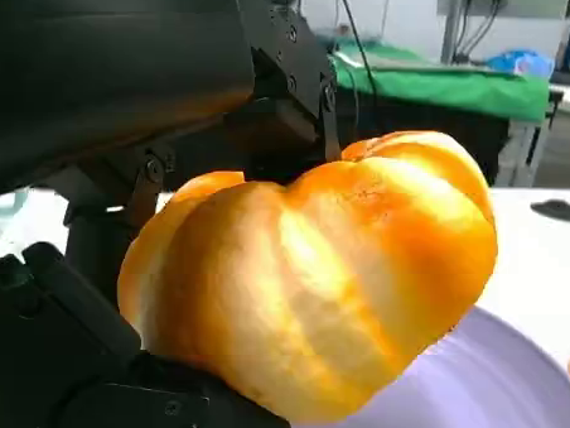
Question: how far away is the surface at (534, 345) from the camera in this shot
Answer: Close to 23.0 centimeters.

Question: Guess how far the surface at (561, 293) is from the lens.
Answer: It's 34.7 centimeters away.

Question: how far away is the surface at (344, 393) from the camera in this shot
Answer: Maybe 10.5 centimeters.

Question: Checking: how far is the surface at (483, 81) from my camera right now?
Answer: The surface at (483, 81) sits about 82.9 centimeters away.

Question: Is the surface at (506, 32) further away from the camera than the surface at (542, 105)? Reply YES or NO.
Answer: YES

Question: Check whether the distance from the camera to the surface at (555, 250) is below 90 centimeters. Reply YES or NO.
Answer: YES

